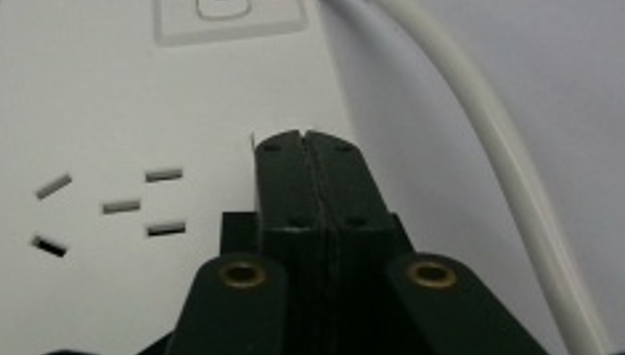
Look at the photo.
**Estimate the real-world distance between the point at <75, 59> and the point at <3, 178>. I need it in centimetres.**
Approx. 3.5 centimetres

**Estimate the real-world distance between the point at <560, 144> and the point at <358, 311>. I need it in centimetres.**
Approx. 10.3 centimetres

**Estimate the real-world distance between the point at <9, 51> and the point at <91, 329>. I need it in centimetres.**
Approx. 7.7 centimetres

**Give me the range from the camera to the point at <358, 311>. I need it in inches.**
Approx. 3.0 inches

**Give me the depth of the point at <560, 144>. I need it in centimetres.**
Approx. 15.8 centimetres

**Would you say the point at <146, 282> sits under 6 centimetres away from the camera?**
No

